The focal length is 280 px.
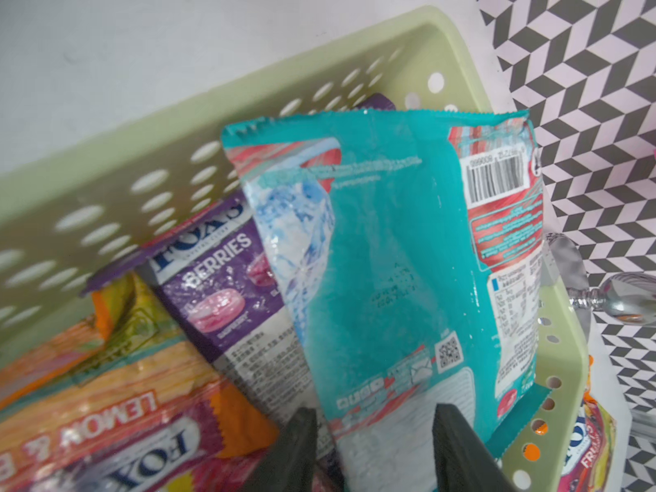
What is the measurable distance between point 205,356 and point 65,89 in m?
0.114

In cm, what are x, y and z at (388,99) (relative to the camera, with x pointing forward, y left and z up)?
(14.2, -3.2, 7.1)

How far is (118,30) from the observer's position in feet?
0.441

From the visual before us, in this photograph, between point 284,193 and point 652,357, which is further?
point 652,357

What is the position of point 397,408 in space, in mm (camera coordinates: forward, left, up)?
(86, -23, -50)

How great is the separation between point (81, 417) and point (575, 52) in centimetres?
40.7

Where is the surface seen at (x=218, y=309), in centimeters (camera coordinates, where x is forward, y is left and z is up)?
(9.7, 3.6, -2.1)

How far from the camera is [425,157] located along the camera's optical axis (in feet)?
0.311

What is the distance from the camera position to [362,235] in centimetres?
8.3

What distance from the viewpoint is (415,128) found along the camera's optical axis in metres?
0.093

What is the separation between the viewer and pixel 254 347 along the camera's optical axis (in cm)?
9.9

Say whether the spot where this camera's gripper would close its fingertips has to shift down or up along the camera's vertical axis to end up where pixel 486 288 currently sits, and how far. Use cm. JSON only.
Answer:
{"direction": "up", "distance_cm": 3.8}

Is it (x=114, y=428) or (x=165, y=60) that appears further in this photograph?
(x=165, y=60)

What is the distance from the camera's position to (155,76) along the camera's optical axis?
0.139 metres

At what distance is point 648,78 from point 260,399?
1.260 ft

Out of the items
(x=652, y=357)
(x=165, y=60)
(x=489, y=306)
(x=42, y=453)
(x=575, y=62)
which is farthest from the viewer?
(x=652, y=357)

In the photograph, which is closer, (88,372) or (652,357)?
(88,372)

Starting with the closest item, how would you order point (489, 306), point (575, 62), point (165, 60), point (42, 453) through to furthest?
point (42, 453), point (489, 306), point (165, 60), point (575, 62)

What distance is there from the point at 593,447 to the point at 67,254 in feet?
1.431

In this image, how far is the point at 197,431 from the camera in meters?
0.085

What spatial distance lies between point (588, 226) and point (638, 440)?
0.445 m

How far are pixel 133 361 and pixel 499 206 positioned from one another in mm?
141

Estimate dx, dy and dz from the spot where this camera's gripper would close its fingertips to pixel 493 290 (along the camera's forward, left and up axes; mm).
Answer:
(21, -57, 36)

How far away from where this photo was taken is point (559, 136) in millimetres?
287

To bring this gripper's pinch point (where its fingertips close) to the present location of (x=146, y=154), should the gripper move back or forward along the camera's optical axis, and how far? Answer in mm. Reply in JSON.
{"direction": "back", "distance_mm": 22}

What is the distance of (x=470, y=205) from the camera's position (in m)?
0.105

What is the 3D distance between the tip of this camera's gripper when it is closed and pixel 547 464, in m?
0.116
